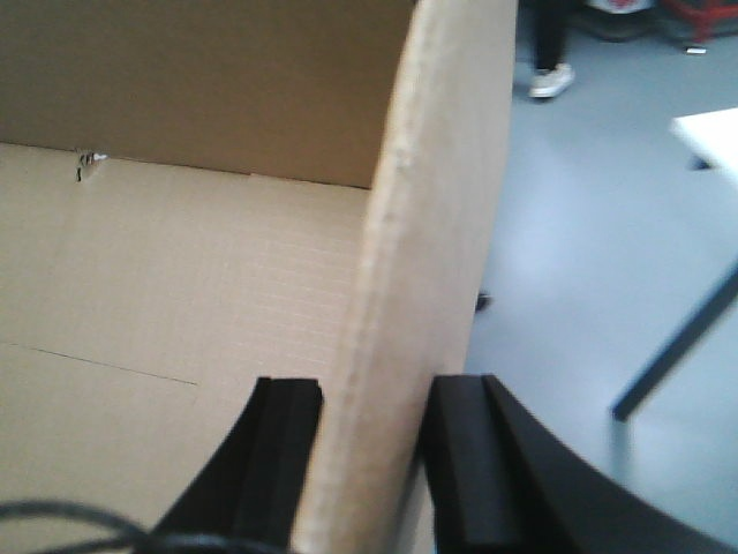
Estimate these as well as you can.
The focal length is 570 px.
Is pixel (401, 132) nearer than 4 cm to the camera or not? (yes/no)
No
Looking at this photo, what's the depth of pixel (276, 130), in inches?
11.6 in
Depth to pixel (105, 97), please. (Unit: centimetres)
30.2 cm
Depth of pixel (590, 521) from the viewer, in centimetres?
6.7 cm
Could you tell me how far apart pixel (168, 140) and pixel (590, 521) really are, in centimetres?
30.8 cm
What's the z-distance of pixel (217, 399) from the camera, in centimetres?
31.4 cm
